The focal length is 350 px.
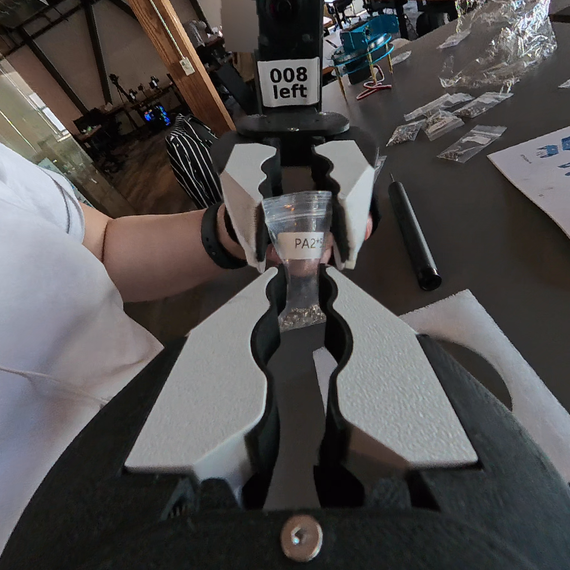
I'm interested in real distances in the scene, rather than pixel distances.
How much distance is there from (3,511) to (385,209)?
14.43 inches

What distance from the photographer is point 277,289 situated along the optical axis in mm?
122

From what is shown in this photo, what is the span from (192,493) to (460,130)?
468 mm

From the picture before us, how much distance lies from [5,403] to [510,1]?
916mm

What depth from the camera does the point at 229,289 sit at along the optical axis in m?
0.372

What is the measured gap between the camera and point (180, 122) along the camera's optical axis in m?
1.781

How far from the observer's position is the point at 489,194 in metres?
0.303

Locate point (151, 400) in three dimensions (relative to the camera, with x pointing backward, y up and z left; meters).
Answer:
(-0.078, -0.026, 0.029)

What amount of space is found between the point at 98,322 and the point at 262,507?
0.191m

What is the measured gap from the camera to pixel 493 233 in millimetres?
267

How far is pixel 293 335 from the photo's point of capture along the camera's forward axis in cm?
28.6

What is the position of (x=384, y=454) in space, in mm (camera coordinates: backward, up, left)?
(-63, -32, -19)

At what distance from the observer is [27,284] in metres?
0.245

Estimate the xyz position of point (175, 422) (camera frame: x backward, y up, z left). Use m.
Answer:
(-0.072, -0.029, 0.022)

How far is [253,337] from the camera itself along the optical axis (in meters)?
0.095

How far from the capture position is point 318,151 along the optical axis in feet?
0.621
